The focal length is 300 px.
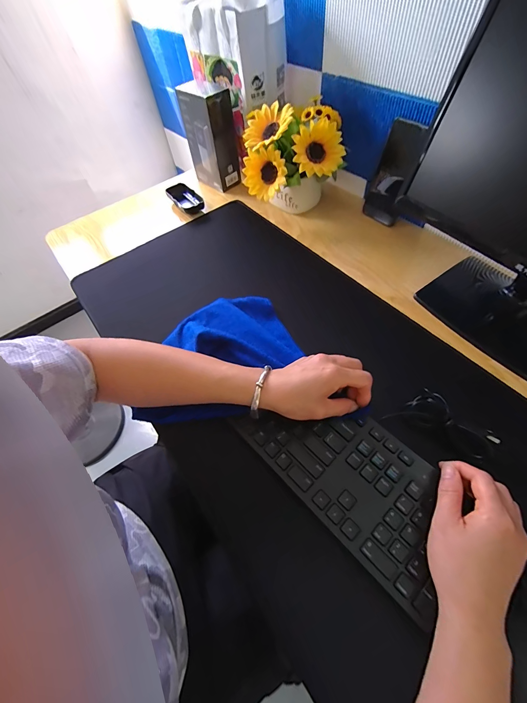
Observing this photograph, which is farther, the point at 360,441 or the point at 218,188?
the point at 218,188

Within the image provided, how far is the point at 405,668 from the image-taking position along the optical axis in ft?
0.82

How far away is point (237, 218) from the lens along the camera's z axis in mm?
647

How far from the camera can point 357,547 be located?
0.30m

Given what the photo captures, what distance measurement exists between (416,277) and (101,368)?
0.50 metres

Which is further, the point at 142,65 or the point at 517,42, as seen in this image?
the point at 142,65

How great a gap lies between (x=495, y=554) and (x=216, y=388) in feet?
0.95

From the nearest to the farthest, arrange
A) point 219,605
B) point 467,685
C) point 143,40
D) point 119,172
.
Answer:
point 467,685 < point 219,605 < point 143,40 < point 119,172

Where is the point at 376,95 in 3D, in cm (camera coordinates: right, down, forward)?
(19.8, -44.9, 52.2)

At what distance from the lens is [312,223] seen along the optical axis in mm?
634

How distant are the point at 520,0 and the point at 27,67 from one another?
1.44m

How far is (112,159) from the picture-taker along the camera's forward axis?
4.305 ft

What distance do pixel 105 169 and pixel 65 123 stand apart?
191 millimetres

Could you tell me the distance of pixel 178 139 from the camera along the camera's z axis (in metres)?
1.25

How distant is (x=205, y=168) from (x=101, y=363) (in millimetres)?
598

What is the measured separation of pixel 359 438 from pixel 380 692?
8.28 inches

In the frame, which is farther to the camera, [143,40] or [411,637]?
[143,40]

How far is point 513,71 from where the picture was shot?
560 millimetres

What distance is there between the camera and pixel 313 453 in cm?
34.9

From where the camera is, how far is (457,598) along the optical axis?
23.8 centimetres

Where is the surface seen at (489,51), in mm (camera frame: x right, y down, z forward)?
(417, -552, 548)

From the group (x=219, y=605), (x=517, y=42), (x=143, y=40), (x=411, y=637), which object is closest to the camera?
(x=411, y=637)

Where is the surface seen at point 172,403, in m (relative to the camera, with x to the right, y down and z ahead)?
(-0.112, 0.064, 0.368)
